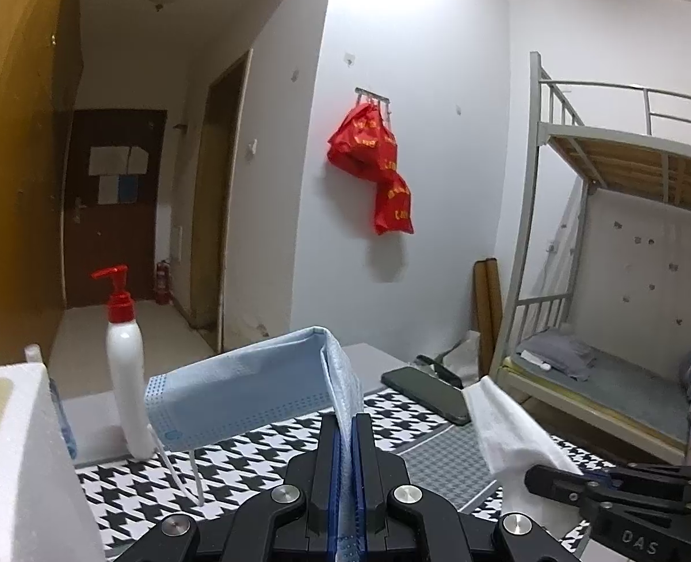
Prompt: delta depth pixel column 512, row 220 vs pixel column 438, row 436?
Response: By about 1.88 metres.

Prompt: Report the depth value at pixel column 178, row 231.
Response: Looks like 3.09 metres.

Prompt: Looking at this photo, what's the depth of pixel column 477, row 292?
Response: Approximately 2.27 metres.

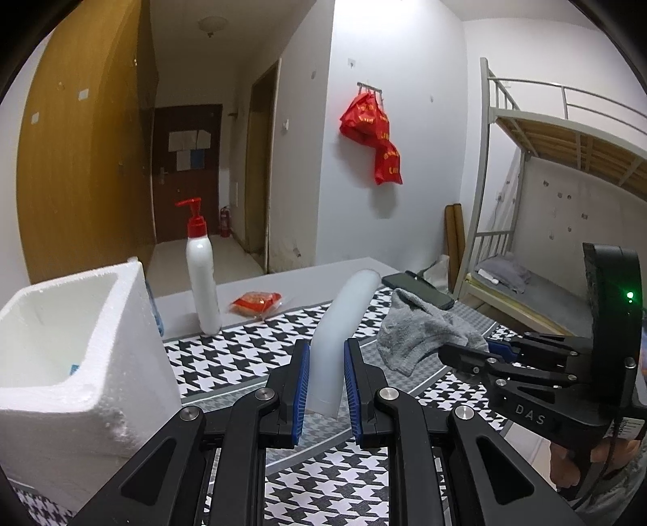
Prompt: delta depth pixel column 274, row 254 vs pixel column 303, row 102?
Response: By about 0.81 metres.

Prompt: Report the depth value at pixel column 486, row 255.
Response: Looks like 1.56 metres.

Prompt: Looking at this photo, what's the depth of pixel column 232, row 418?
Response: Approximately 0.06 metres.

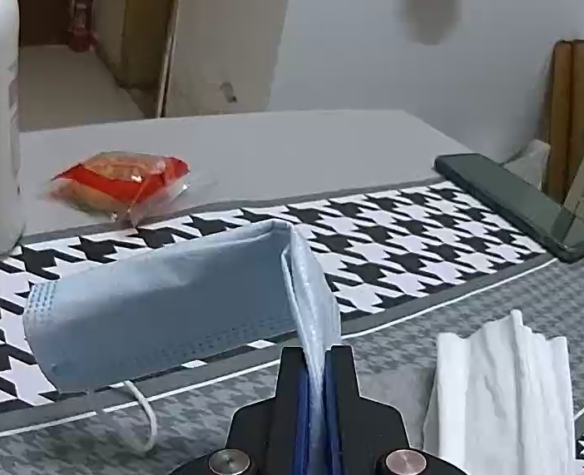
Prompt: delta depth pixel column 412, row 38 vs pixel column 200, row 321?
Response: By about 1.35 metres.

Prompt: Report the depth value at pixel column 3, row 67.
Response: Looks like 0.21 metres.

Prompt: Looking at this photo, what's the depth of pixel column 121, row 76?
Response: Approximately 2.66 metres.

